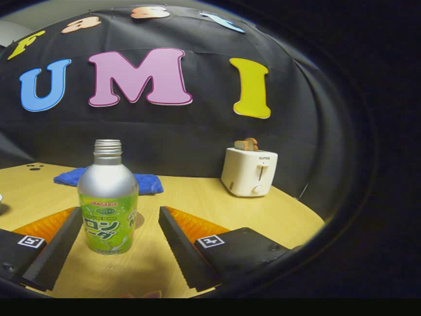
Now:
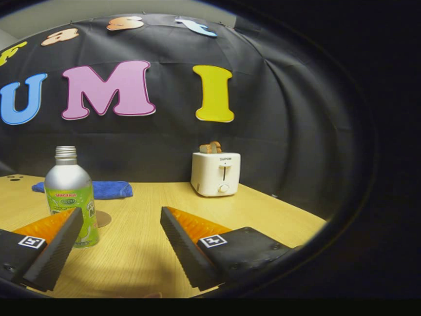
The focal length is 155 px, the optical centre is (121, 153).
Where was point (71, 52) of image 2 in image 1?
[96, 38]
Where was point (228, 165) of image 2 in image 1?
[266, 165]
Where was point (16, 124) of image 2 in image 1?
[38, 111]
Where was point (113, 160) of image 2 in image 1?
[143, 151]
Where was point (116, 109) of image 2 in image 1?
[149, 97]
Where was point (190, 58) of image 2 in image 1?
[225, 50]
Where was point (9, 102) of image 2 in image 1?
[29, 88]
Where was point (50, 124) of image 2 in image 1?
[75, 111]
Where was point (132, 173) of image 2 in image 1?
[163, 167]
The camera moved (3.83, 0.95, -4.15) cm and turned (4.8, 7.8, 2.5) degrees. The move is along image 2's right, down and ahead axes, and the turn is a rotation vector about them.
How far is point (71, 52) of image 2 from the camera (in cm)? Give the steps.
Same point in image 1: (96, 38)
Lens distortion: too large to triangulate
Depth: about 57.8 cm
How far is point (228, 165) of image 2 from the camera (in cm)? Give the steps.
Same point in image 1: (266, 165)
Lens distortion: too large to triangulate
Depth: about 34.7 cm
